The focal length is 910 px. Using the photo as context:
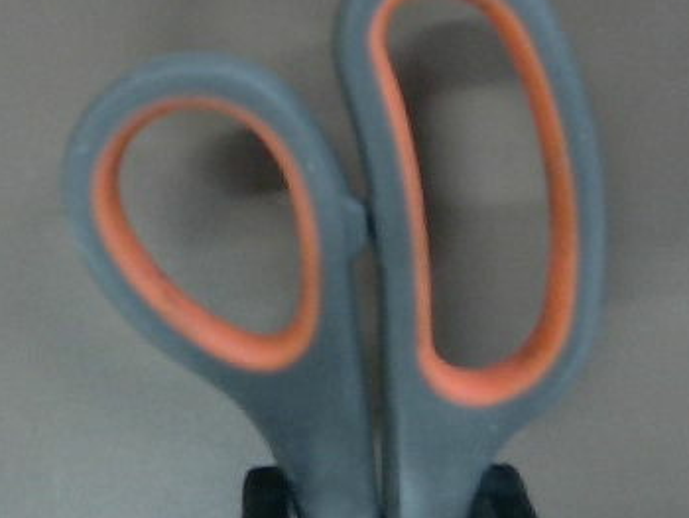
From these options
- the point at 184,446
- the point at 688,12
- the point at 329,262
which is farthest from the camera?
the point at 184,446

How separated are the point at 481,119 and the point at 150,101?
0.058m

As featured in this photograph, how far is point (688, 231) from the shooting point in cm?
16.5

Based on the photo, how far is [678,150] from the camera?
160mm

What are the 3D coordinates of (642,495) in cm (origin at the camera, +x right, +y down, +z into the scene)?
(5.7, 4.5, 18.0)

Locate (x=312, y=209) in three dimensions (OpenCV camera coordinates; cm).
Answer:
(-0.5, -0.7, 13.3)

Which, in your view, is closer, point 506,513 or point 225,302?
point 506,513

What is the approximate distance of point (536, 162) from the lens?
6.32 inches

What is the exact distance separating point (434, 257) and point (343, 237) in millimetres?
36

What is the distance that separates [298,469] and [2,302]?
0.219 ft

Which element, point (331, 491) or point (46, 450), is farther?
point (46, 450)

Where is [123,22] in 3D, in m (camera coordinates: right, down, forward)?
(-0.038, -0.040, 0.153)

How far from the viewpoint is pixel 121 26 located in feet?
0.501

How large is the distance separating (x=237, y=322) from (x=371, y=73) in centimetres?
5.6

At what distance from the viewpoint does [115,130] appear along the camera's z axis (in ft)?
0.443

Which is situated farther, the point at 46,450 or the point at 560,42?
the point at 46,450

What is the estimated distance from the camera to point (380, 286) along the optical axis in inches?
5.48

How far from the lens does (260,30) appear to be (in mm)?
153

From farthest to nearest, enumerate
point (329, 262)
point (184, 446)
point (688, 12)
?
point (184, 446), point (688, 12), point (329, 262)

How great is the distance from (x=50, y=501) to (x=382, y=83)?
10.6cm

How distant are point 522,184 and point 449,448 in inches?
1.93

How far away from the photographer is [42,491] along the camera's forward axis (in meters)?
0.179

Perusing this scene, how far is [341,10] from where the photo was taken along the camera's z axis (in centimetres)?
13.9
